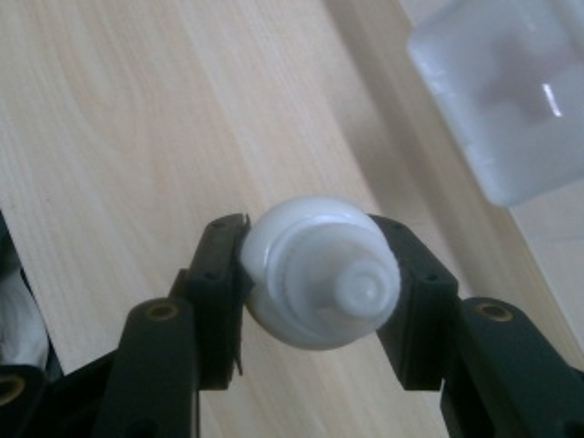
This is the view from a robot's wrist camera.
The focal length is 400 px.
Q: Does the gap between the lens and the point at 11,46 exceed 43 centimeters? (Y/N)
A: N
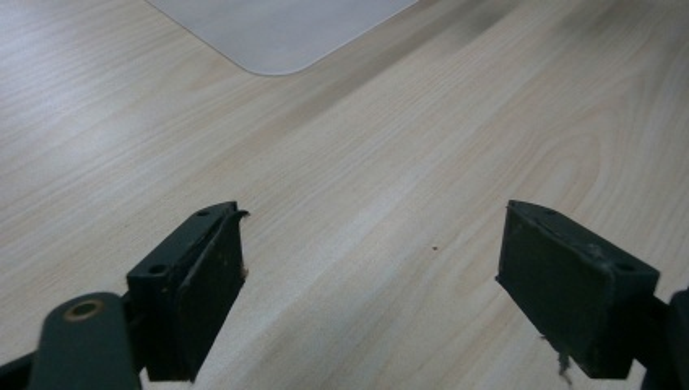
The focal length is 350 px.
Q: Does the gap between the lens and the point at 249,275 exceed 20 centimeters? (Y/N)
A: N
